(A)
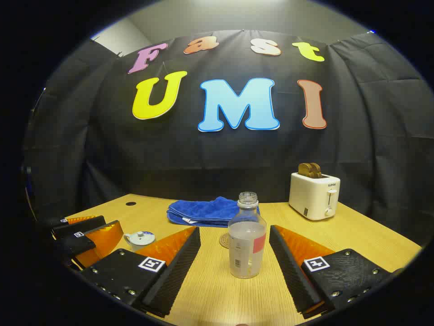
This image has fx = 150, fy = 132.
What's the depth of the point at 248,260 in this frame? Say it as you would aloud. Seven inches
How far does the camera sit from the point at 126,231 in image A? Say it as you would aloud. Fourteen inches
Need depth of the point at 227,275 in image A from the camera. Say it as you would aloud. Eight inches
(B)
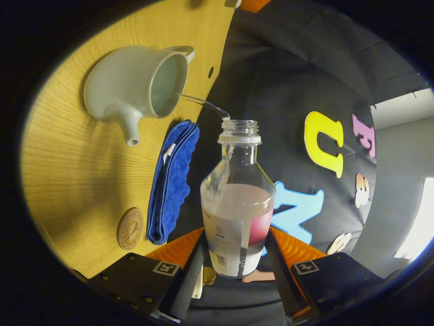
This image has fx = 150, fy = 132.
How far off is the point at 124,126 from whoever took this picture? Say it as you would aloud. Three inches
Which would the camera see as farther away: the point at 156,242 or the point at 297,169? The point at 297,169
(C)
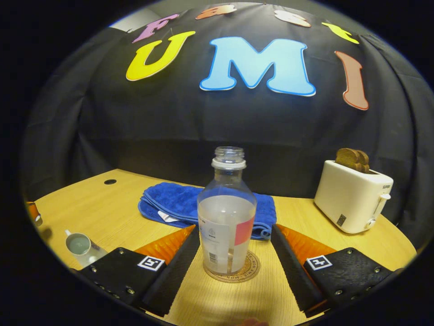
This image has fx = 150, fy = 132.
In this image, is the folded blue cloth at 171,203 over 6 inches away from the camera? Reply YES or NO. YES
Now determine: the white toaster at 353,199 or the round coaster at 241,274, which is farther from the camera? The white toaster
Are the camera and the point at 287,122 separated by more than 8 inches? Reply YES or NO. YES
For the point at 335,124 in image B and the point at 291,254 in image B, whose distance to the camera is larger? The point at 335,124 in image B
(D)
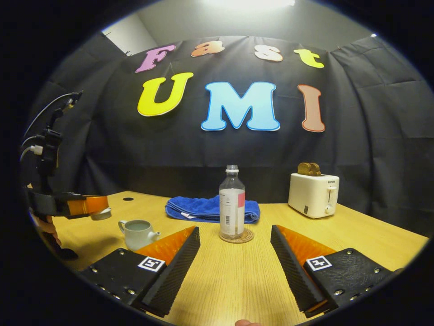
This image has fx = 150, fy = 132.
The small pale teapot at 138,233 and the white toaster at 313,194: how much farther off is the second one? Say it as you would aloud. Seven inches
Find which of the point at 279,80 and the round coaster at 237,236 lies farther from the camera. The point at 279,80
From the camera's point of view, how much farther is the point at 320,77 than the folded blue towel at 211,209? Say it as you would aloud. Four inches
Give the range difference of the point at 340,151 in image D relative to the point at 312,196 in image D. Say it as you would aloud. Six inches
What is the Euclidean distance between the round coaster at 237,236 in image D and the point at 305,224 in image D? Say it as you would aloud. Nine inches
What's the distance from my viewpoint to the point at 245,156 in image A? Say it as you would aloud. Twenty-five inches
